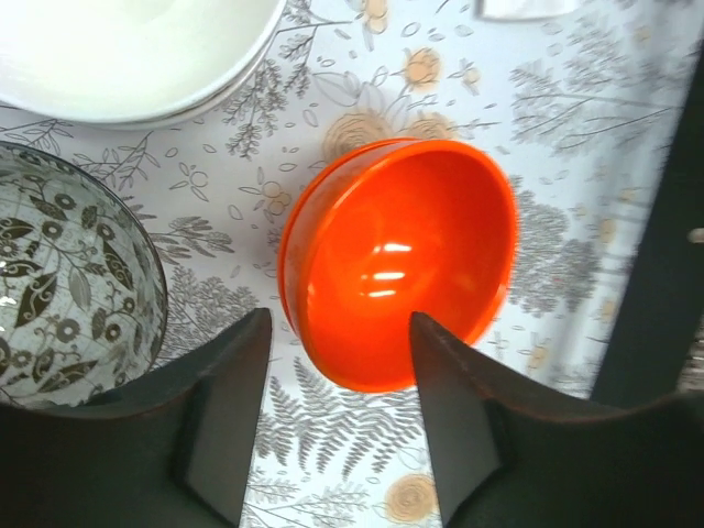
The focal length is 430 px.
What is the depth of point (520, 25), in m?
0.24
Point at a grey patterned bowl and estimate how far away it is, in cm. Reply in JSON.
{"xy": [81, 274], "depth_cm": 20.4}
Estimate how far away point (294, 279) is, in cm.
15.9
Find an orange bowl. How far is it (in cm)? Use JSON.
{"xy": [404, 228], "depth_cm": 21.1}
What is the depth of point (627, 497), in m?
0.04
